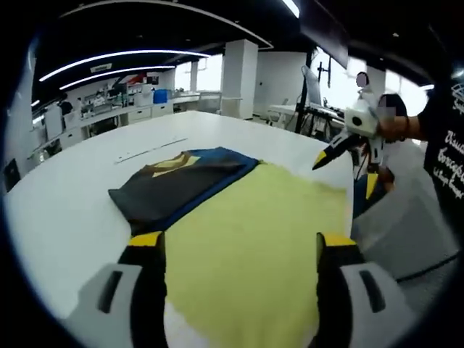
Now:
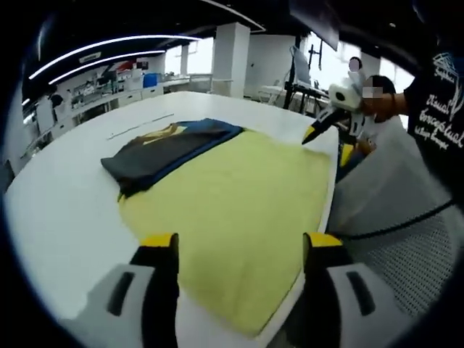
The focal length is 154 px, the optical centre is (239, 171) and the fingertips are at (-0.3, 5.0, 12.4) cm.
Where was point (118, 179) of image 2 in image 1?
[129, 219]
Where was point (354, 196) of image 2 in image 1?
[373, 230]
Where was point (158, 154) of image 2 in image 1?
[169, 192]
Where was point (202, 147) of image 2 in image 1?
[217, 185]
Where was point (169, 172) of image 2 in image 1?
[182, 216]
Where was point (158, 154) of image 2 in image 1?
[169, 191]
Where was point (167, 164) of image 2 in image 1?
[180, 206]
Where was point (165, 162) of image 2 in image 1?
[177, 204]
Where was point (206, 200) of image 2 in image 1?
[223, 251]
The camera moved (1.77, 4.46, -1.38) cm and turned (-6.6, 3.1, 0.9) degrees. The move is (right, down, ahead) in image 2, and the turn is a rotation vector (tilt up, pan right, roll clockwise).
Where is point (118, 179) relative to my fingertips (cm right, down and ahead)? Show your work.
In image 1: (129, 219)
Lens distortion: too large to triangulate
Depth ≈ 19.9 cm
Right of the camera ≈ -20.2 cm
Down from the camera ≈ 1.3 cm
Offset = (right, down, depth) − fingertips = (-20.2, 1.3, 19.9) − (-0.3, 5.0, 12.4) = (-19.9, -3.7, 7.5) cm
Between the fingers? no
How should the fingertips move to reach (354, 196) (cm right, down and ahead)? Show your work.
In image 1: (373, 230)
Lens distortion: too large to triangulate
Depth ≈ 18.8 cm
Right of the camera ≈ 18.0 cm
Down from the camera ≈ 3.8 cm
Offset = (right, down, depth) − fingertips = (18.0, 3.8, 18.8) − (-0.3, 5.0, 12.4) = (18.3, -1.2, 6.4) cm
Between the fingers? no
